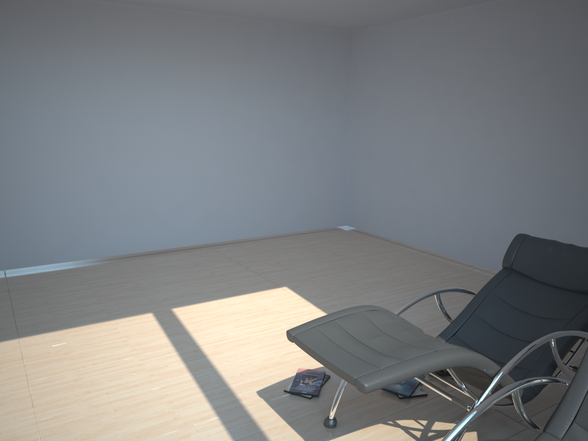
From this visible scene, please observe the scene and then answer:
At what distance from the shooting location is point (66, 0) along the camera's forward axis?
5.42m

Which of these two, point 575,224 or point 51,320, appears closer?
point 51,320

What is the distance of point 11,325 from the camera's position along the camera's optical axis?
167 inches

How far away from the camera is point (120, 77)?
19.2 feet

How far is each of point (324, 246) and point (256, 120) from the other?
6.29 feet

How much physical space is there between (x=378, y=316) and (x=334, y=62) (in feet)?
17.8

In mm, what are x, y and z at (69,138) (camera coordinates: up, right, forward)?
(911, -2502, 5668)

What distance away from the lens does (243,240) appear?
7062 millimetres

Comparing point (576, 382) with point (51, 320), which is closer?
point (576, 382)

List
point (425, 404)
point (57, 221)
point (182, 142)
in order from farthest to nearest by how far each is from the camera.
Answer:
point (182, 142) → point (57, 221) → point (425, 404)

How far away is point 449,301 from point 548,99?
7.23 feet

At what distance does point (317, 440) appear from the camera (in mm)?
2770

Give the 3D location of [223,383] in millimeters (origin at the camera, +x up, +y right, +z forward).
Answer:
(-1073, -462, 3345)

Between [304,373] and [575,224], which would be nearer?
[304,373]

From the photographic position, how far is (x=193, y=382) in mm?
3356

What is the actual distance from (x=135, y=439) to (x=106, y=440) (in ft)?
0.50

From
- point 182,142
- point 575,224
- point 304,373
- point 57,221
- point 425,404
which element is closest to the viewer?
point 425,404

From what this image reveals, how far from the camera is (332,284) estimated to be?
210 inches

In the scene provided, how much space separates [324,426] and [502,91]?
4.13 metres

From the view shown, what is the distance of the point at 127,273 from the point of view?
18.4 feet

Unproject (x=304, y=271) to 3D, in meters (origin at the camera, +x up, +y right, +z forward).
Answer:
(-0.58, 0.12, 5.77)

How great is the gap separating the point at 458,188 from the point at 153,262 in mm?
3727

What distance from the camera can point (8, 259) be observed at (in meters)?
5.56
